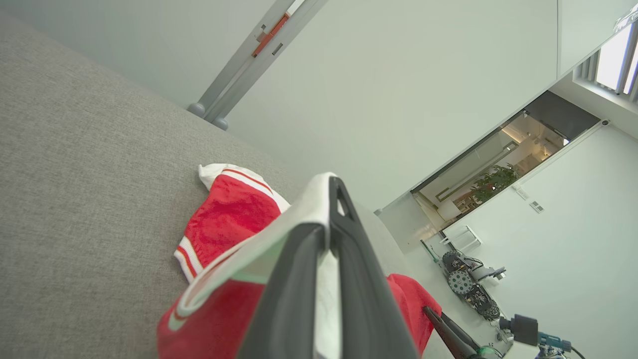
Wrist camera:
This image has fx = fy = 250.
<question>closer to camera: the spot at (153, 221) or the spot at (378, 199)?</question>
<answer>spot at (153, 221)</answer>
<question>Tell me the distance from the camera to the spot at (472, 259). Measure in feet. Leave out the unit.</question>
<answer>8</answer>
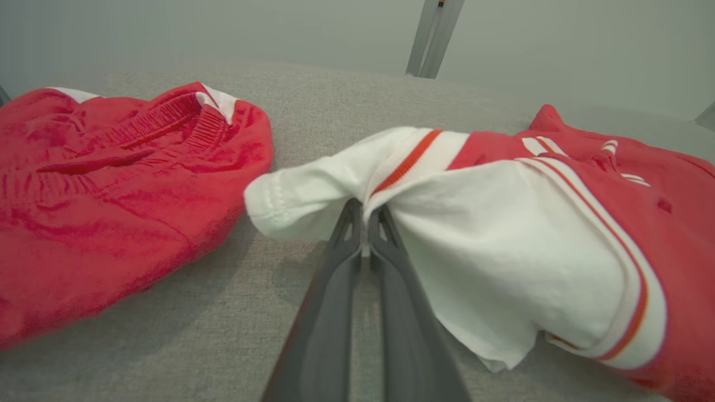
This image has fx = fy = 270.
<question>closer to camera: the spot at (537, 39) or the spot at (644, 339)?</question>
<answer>spot at (644, 339)</answer>
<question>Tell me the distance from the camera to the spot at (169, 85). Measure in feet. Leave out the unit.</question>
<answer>1</answer>
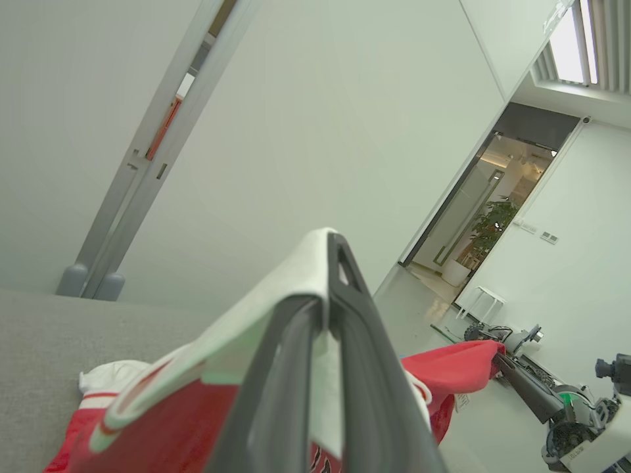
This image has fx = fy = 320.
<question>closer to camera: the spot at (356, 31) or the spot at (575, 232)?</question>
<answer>spot at (356, 31)</answer>
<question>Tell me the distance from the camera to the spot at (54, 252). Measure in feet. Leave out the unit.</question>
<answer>2</answer>
